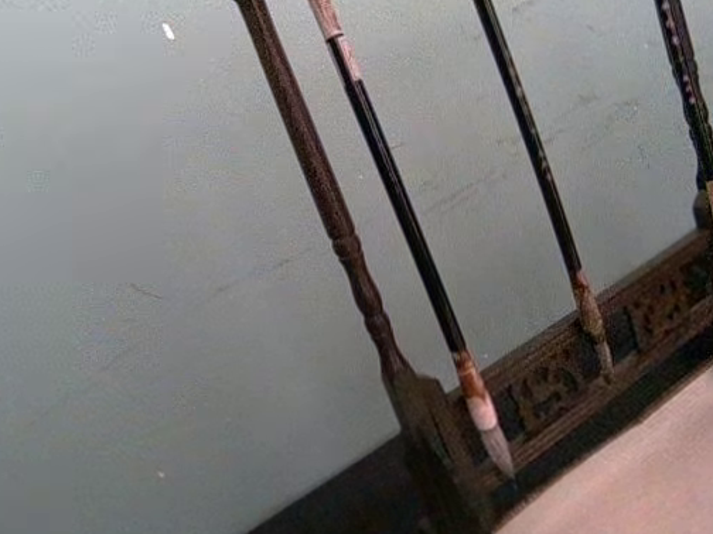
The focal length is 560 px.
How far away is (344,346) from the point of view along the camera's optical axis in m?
0.438

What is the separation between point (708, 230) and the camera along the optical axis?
362mm

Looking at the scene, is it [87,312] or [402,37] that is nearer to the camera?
[87,312]

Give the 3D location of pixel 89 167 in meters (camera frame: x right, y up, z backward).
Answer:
(-0.173, 0.065, -0.356)

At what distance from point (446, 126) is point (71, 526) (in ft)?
1.317

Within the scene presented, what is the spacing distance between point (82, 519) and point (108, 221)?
0.676 ft

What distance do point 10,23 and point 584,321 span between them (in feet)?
1.257

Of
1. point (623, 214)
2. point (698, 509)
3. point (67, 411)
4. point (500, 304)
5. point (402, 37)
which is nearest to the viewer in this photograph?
point (698, 509)

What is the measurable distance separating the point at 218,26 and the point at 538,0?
0.895ft

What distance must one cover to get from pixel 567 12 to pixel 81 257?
44.0cm

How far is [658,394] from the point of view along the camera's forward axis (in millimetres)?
410

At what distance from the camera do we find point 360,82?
240 millimetres

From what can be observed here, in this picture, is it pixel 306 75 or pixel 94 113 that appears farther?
pixel 306 75

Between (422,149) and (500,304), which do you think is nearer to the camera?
(422,149)

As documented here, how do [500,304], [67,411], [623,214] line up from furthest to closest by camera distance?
[623,214]
[500,304]
[67,411]

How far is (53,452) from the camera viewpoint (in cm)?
36.9

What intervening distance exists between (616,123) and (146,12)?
1.347 ft

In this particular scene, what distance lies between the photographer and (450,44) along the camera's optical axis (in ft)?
1.446

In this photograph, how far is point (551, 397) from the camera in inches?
13.09

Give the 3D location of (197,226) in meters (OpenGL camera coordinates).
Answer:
(-0.111, 0.028, -0.386)

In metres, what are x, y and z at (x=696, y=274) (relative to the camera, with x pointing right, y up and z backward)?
(0.216, -0.005, -0.356)

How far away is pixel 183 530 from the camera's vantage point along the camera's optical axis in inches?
16.06

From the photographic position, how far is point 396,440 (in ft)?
1.527
